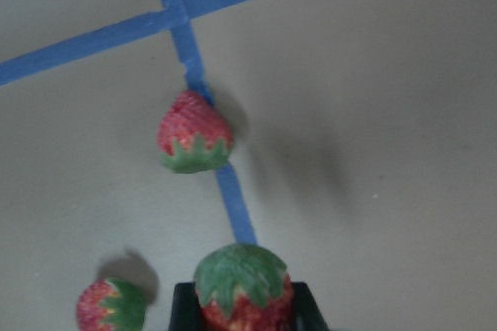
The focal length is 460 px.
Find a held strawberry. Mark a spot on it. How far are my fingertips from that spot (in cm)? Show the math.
Where the fingertips would meet: at (241, 311), depth ≈ 16.0 cm
Held strawberry: at (243, 301), depth ≈ 13.5 cm
Ahead = object depth − fingertip depth = 13.5 − 16.0 = -2.5 cm
Right of the fingertips ≈ -0.1 cm
Down from the fingertips ≈ -1.2 cm
Distance = √(ahead² + right² + down²) = √((-2.5)² + (-0.1)² + (-1.2)²) = 2.8 cm
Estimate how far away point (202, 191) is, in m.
0.21
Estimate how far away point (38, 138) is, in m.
0.22
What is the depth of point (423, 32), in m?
0.19
